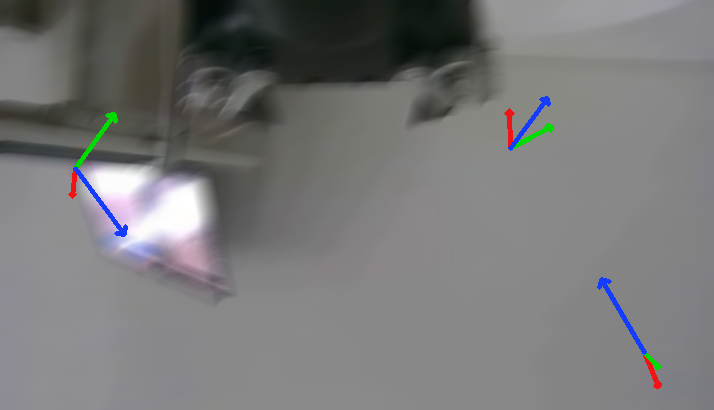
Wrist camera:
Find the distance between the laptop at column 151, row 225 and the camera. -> 71.5 cm
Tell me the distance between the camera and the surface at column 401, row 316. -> 62.8 cm
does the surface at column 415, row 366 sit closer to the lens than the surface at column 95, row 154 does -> No
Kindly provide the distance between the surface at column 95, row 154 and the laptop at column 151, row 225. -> 36.9 cm
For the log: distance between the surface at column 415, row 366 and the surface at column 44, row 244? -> 103.7 cm
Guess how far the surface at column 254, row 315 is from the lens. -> 74.2 cm
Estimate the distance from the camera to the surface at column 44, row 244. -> 100.2 cm
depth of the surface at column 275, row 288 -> 72.2 cm
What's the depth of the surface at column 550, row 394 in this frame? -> 54.1 cm
